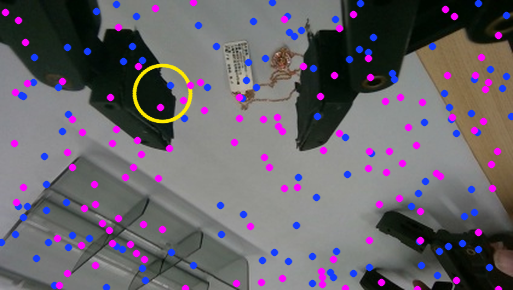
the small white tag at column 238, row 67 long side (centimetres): 3.3
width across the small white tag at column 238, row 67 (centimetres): 1.6
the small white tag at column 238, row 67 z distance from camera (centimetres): 16.8
